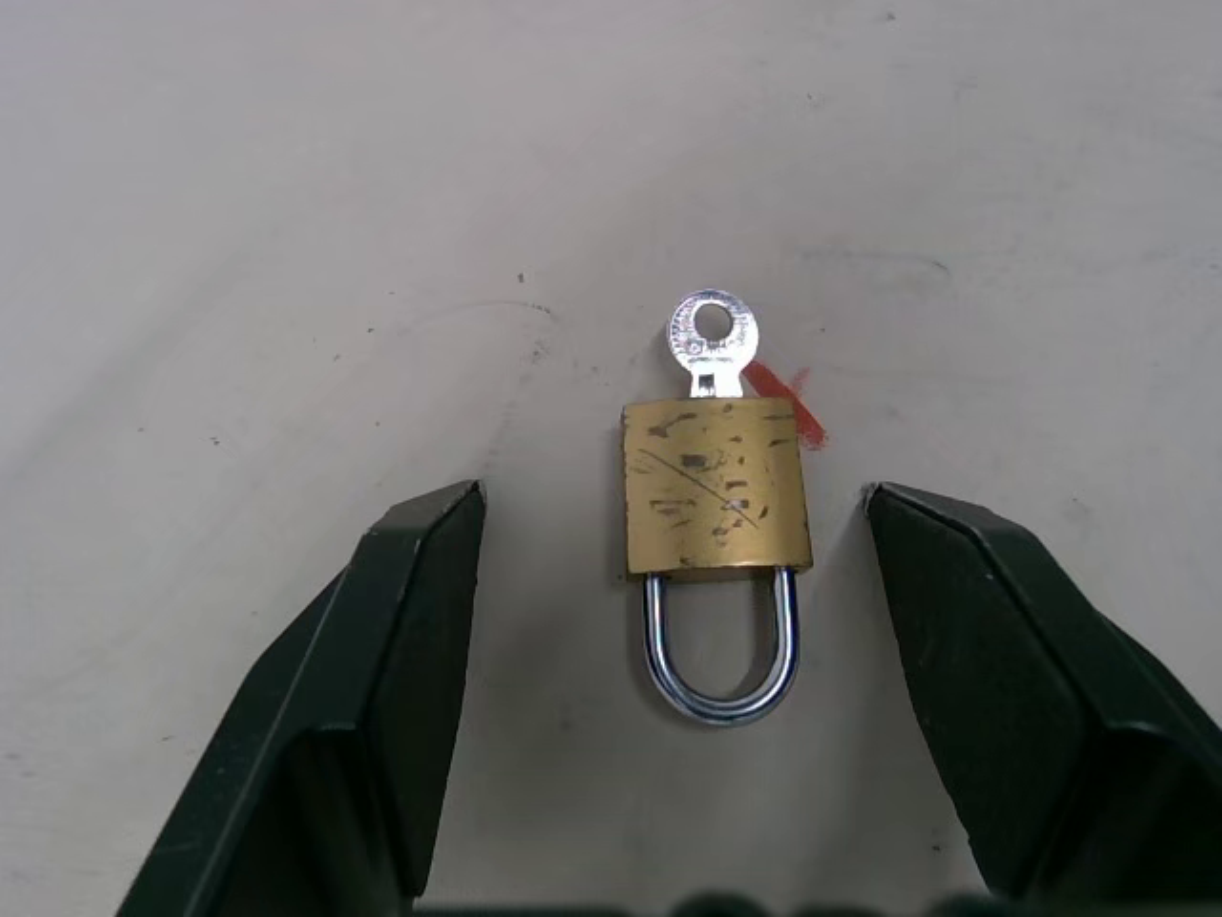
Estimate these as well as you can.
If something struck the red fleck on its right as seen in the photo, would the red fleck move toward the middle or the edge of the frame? The middle
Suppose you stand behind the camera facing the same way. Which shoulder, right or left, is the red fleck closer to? Right
